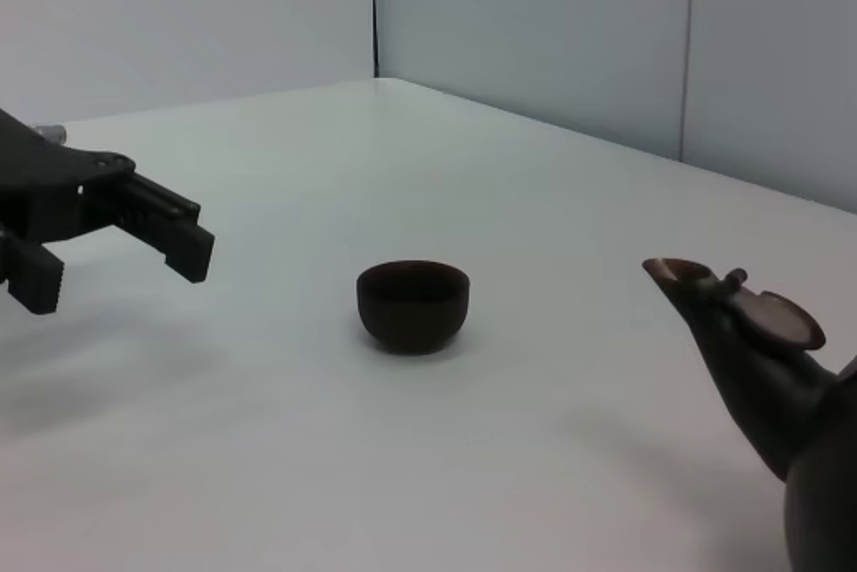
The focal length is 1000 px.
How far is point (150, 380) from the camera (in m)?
0.430
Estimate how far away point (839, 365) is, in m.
0.430
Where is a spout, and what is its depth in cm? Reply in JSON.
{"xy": [736, 339], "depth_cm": 29.1}
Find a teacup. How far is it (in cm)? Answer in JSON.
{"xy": [415, 300], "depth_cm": 46.5}
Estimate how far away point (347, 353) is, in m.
0.449
